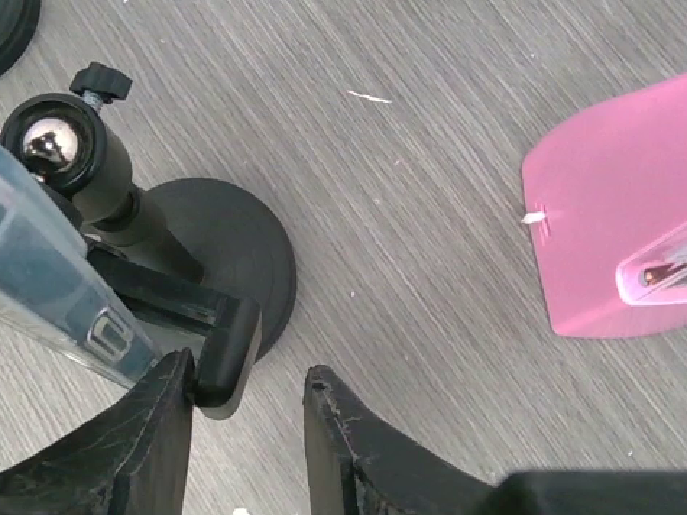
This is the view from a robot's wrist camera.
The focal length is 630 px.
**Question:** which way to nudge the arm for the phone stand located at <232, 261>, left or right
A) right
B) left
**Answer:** B) left

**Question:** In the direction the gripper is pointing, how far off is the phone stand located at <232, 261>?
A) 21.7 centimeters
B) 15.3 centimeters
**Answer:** B) 15.3 centimeters

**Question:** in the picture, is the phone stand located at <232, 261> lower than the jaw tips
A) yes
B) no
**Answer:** B) no

